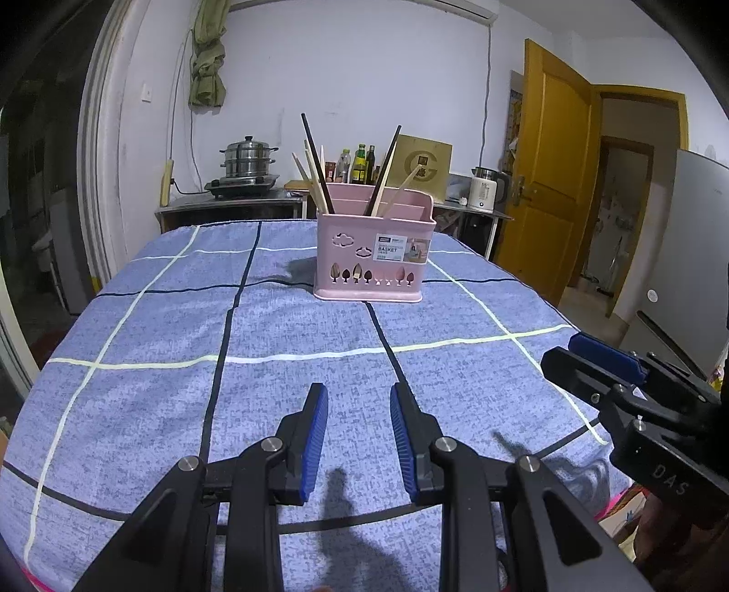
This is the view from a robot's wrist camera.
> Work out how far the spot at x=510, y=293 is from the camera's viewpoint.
Depth: 42.9cm.
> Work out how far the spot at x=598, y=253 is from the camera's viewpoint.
Depth: 261.5cm.
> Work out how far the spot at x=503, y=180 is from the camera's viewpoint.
Depth: 121.8cm.
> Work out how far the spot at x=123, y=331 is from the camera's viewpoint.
Depth: 24.4cm.
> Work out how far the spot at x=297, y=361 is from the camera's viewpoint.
Depth: 25.2cm.
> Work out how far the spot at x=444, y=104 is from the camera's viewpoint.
Depth: 133.2cm.
